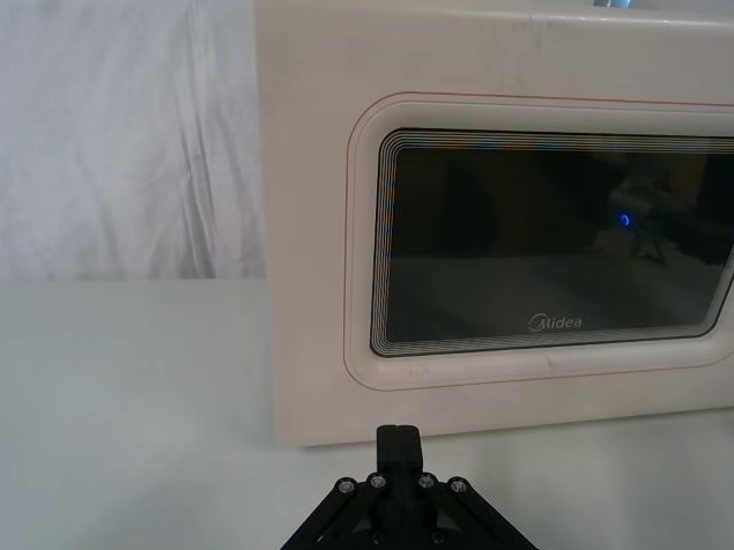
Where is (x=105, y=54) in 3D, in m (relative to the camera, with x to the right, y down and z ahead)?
(-0.279, -0.236, 0.488)

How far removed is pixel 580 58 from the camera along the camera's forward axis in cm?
20.2

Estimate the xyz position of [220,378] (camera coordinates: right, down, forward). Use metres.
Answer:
(-0.115, 0.081, 0.358)

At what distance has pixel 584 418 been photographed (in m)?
0.301

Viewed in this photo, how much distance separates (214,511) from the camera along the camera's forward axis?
0.253 meters

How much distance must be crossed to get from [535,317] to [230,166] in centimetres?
41.5

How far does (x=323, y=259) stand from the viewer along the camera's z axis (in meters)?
0.222

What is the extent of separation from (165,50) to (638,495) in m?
0.577

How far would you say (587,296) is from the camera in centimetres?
26.9

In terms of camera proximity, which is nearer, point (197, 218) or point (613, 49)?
point (613, 49)

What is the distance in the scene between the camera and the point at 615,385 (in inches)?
11.49

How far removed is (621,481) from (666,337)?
95 millimetres

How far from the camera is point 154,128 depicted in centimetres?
52.2

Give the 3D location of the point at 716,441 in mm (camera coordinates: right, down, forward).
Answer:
(234, 112, 303)

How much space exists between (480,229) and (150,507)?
23.7cm

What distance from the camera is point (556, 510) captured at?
254 millimetres

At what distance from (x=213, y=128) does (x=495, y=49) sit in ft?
1.362

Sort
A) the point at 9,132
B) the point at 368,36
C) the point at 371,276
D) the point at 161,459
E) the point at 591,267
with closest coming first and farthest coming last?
1. the point at 368,36
2. the point at 371,276
3. the point at 591,267
4. the point at 161,459
5. the point at 9,132

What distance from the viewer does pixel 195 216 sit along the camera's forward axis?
1.864 feet

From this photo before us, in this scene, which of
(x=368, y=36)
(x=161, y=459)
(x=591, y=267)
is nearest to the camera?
(x=368, y=36)

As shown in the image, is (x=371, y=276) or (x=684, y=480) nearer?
(x=371, y=276)

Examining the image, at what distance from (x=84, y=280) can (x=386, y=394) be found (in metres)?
0.486
